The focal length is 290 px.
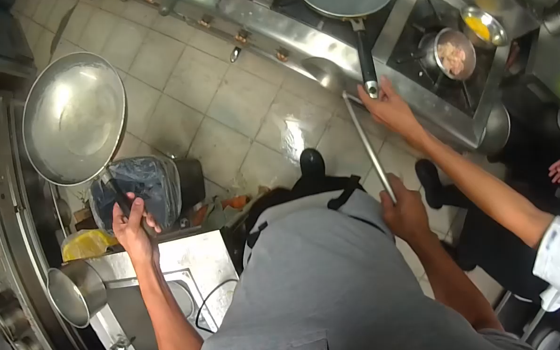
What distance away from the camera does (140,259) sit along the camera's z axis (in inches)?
17.60

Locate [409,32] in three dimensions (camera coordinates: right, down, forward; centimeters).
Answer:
(35.2, -39.2, 67.0)

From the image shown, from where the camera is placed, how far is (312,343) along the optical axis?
0.699 ft

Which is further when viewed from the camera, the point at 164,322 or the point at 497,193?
the point at 164,322

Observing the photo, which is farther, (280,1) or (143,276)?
(280,1)

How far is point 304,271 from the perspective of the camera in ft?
1.076

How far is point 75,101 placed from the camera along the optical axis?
55.0 centimetres

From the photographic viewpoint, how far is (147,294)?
0.444 meters

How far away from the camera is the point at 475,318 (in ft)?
1.103

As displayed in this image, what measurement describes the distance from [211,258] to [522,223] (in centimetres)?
66.6

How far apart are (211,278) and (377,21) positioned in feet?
2.645

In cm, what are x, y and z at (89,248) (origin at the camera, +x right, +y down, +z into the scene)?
(-83.7, 33.4, 103.9)

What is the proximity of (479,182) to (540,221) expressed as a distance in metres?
0.136

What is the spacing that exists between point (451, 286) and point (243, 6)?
825 millimetres

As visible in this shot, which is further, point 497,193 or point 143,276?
point 143,276

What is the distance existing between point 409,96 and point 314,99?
784mm

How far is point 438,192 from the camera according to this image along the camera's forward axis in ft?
4.422

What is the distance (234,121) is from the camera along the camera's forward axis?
148.4cm

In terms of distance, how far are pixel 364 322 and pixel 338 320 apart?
24 mm

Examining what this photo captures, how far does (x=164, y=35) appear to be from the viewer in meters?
1.522

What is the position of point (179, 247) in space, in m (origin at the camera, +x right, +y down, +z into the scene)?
(-0.258, 0.186, 0.693)
